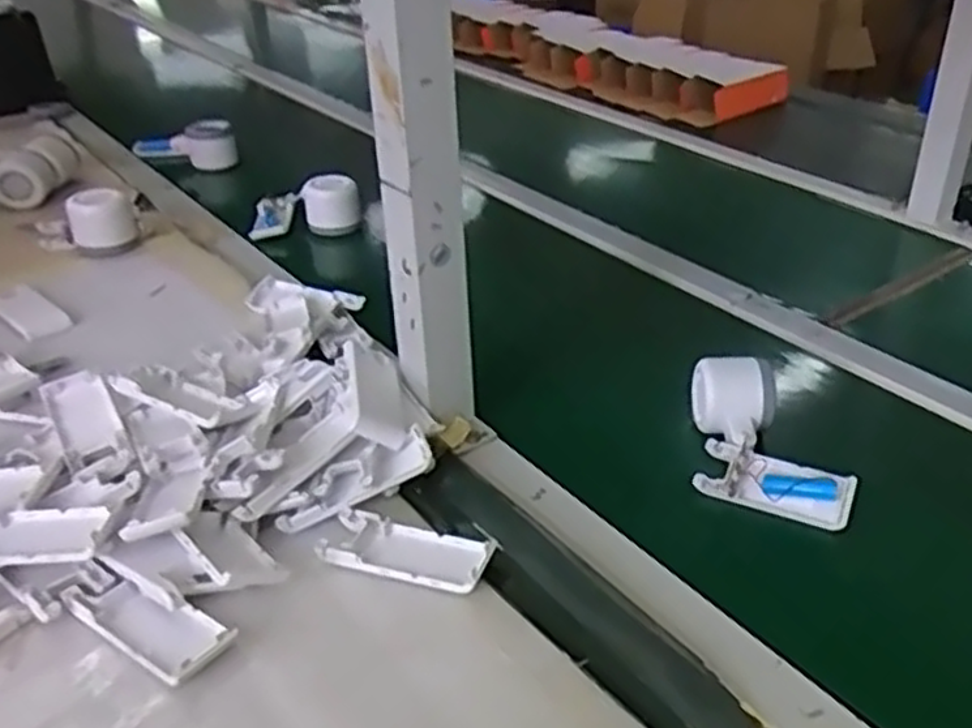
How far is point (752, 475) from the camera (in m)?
0.592
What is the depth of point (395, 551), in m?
0.527
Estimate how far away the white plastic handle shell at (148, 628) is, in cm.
48.1
